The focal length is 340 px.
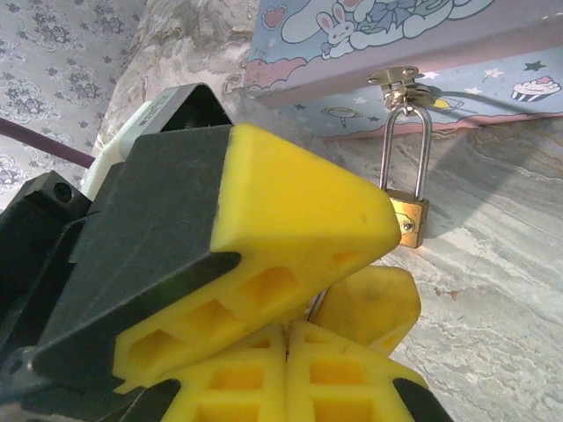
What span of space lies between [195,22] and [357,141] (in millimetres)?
307

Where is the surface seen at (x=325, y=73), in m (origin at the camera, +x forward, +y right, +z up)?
(0.161, 0.020, 0.065)

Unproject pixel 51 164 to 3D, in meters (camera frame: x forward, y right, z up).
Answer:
(0.526, -0.359, 0.071)

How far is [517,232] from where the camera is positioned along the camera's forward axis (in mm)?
161

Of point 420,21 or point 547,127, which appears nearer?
point 420,21

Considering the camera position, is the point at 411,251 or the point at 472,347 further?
the point at 411,251

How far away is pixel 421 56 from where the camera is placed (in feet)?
0.443

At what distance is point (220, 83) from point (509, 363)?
0.328 m

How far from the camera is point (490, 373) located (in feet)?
0.510

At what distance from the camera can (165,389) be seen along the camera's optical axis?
61 mm

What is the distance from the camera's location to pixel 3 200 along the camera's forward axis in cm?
49.9

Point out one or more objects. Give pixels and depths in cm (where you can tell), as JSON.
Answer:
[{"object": "small latch", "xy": [398, 81], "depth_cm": 15.2}, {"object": "key", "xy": [314, 303]}, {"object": "padlock", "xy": [409, 220], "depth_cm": 17.8}, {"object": "pale blue tin", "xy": [299, 53], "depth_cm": 17.6}, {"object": "marble table", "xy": [501, 299], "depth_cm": 15.9}]

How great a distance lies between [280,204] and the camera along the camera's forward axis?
0.061 m

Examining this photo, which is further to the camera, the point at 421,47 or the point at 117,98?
the point at 117,98

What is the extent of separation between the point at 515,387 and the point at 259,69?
0.199m

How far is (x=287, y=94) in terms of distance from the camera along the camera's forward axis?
182mm

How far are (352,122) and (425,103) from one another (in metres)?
0.048

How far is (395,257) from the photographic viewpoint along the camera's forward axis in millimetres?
196
